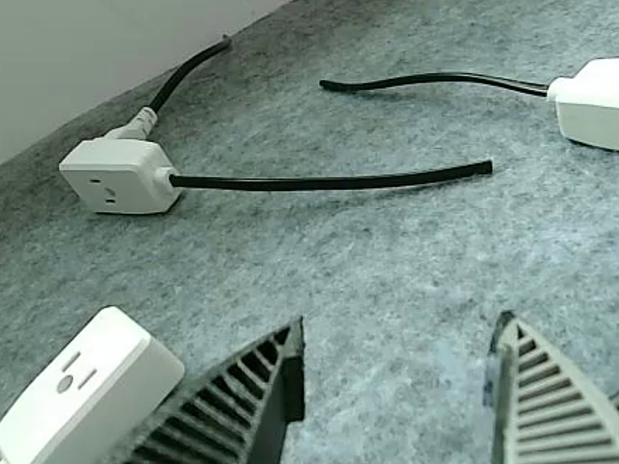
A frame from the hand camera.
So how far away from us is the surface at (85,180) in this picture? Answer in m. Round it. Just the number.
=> 0.28
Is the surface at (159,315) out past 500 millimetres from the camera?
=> no
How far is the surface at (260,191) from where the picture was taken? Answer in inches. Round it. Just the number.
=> 10
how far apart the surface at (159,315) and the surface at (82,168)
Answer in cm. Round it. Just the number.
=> 9
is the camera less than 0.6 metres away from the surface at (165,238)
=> yes
